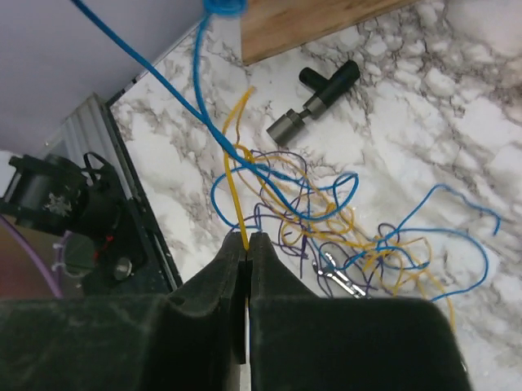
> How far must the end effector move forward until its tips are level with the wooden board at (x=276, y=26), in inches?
15.7 inches
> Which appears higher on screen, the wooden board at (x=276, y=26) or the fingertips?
the wooden board at (x=276, y=26)
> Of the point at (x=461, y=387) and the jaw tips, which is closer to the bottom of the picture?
the point at (x=461, y=387)
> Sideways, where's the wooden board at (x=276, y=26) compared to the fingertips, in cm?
2.8 centimetres to the right
